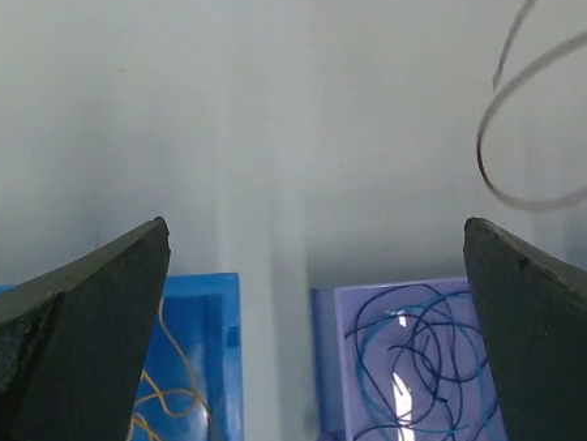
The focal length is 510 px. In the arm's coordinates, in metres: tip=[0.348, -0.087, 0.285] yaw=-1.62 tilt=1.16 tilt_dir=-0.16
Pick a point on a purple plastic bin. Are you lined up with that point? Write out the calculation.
Purple plastic bin: at (346, 412)
Going straight down, the gripper lands at: (236, 282)
Gap right in the image: about 0.068 m
Gap up in the image: about -0.087 m
Image right, in the arm's axes = (cos(yaw), sin(yaw)) = (cos(-1.62), sin(-1.62)) = (-0.049, -0.999)
Image up, in the arm's axes = (-sin(yaw), cos(yaw)) = (0.999, -0.049)
Move = gap right * image right + gap up * image up = 0.068 * (-0.049, -0.999) + (-0.087) * (0.999, -0.049) = (-0.090, -0.064) m
Goal = tip + move = (0.348, -0.087) + (-0.090, -0.064) = (0.258, -0.151) m
Length of the move = sqrt((-0.090)^2 + (-0.064)^2) = 0.110 m
Lined up (within 0.02 m)? 0.110 >= 0.02, so no
